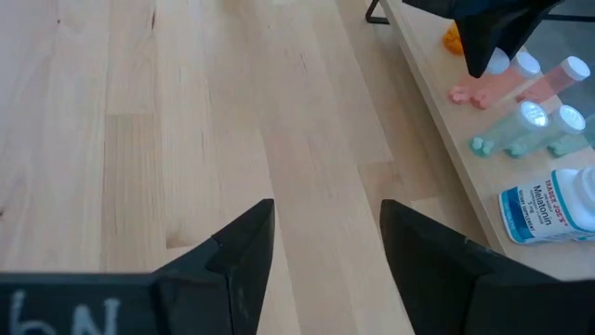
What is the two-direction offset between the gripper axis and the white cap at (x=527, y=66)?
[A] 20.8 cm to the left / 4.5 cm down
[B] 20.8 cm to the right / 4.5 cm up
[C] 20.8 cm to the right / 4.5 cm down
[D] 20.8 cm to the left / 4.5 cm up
B
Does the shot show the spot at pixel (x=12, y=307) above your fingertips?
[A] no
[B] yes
A
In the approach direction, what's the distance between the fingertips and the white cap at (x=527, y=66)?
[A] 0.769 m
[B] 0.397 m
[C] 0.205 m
C
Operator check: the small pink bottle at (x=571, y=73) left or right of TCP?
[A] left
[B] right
B
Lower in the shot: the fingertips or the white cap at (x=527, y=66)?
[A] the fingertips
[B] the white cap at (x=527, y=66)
A
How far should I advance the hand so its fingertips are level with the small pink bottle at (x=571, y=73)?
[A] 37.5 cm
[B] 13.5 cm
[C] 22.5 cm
C
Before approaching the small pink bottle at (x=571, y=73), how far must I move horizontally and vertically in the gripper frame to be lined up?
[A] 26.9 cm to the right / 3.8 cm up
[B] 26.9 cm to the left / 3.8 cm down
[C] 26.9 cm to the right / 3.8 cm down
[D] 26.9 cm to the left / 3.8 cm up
A
